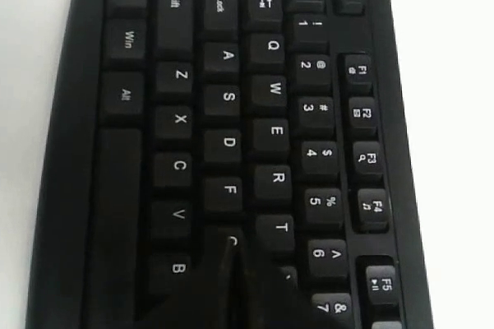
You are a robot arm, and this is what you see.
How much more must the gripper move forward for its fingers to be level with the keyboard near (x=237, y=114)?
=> roughly 2.2 in
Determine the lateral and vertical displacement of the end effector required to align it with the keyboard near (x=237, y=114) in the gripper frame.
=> 0.1 in right, 1.6 in up
